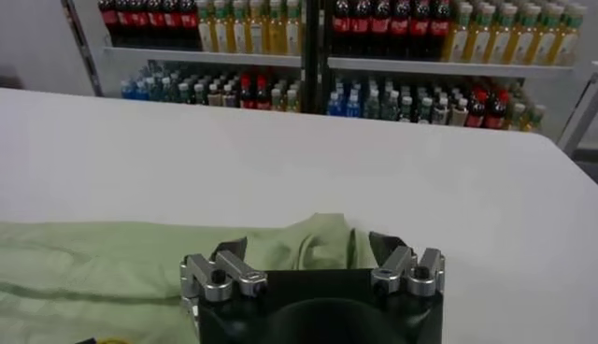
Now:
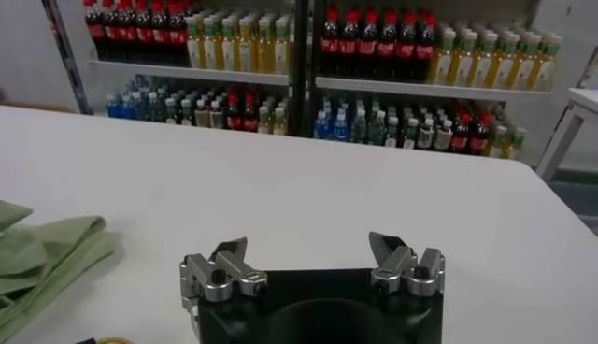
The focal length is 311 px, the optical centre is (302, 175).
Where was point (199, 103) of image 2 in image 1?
[212, 87]
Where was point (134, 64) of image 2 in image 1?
[146, 49]
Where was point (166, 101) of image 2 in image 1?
[180, 86]
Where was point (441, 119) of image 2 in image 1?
[456, 98]
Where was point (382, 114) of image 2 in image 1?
[395, 94]
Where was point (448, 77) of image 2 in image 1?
[463, 53]
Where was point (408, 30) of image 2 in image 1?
[423, 6]
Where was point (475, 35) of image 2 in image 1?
[493, 8]
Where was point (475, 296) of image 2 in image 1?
[493, 260]
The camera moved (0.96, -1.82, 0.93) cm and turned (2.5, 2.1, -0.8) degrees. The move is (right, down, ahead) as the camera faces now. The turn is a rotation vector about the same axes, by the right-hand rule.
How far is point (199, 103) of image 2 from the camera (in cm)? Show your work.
Same point in image 1: (212, 87)
Lens distortion: small
Without the rotation = (212, 87) rotated by (-2.5, -2.1, 0.8) degrees = (202, 99)
Parallax in y = 99 - 103 = -4 px, too small to triangulate
Depth ~ 136.5 cm
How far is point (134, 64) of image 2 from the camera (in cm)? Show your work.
Same point in image 1: (146, 49)
Lens distortion: small
Without the rotation = (146, 49) rotated by (-2.5, -2.1, 0.8) degrees = (136, 60)
Parallax in y = 60 - 64 = -4 px, too small to triangulate
Depth ~ 128.3 cm
